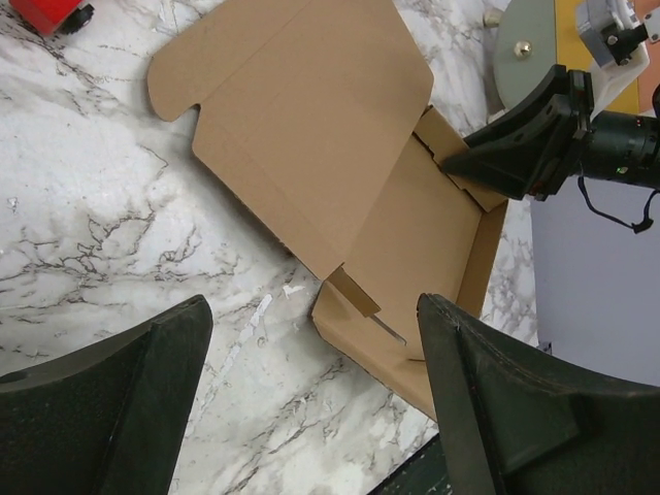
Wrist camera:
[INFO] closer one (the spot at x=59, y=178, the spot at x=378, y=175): The spot at x=59, y=178.
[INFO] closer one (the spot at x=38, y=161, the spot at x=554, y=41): The spot at x=38, y=161.
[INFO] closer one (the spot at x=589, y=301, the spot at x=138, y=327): The spot at x=138, y=327.
